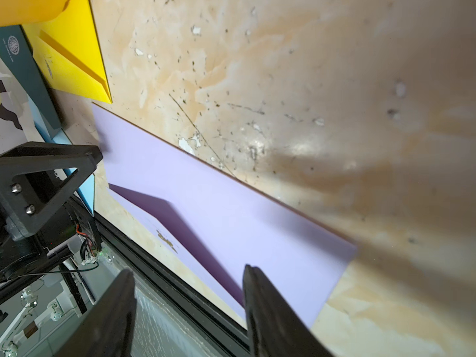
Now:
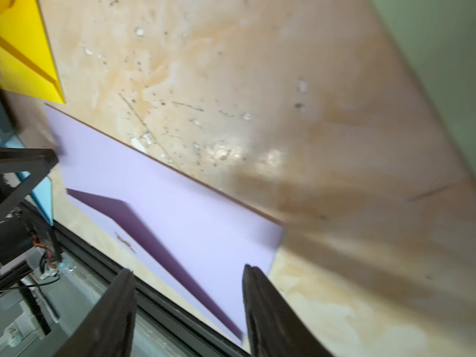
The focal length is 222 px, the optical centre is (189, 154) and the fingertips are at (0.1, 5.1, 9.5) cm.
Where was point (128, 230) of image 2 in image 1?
[170, 229]
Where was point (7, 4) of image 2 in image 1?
[61, 8]
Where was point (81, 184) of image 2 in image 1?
[123, 180]
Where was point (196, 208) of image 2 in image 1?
[247, 214]
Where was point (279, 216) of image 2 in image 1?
[352, 233]
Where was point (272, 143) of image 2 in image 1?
[350, 152]
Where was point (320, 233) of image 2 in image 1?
[407, 258]
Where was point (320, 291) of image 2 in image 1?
[399, 320]
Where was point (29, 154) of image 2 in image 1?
[77, 150]
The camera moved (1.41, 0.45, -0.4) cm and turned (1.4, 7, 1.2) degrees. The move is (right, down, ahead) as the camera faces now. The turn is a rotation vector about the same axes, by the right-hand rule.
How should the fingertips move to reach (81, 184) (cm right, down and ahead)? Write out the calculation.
In image 1: (123, 180)
Lens distortion: small
Corrected for the turn = (123, 180) rotated by (-1.4, -7, -1.2) degrees = (93, 189)
Disparity in x = 93 - 81 = 12 px
Pixels from centre = 93 - 189 = -96 px
Depth = (focal length · move right - pixels from centre · move ahead) / disparity = (222 · 1.41 - (-96) · (-0.4)) / 12 = (313.02 - 38.4) / 12 = 274.62 / 12 = 22.9 cm
Right of the camera ≈ -11.2 cm
Down from the camera ≈ 2.9 cm
Offset = (right, down, depth) - fingertips = (-11.2, 2.9, 22.9) - (0.1, 5.1, 9.5) = (-11.3, -2.2, 13.4) cm
Between the fingers? no
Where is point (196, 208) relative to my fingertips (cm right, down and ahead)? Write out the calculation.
In image 1: (247, 214)
Lens distortion: small
Corrected for the turn = (247, 214) rotated by (-1.4, -7, -1.2) degrees = (220, 217)
Disparity in x = 220 - 196 = 24 px
Pixels from centre = 220 - 189 = 31 px
Depth = (focal length · move right - pixels from centre · move ahead) / disparity = (222 · 1.41 - 31 · (-0.4)) / 24 = (313.02 - (-12.4)) / 24 = 325.42 / 24 = 13.6 cm
Right of the camera ≈ 0.4 cm
Down from the camera ≈ 3.1 cm
Offset = (right, down, depth) - fingertips = (0.4, 3.1, 13.6) - (0.1, 5.1, 9.5) = (0.3, -2.0, 4.1) cm
Between the fingers? no
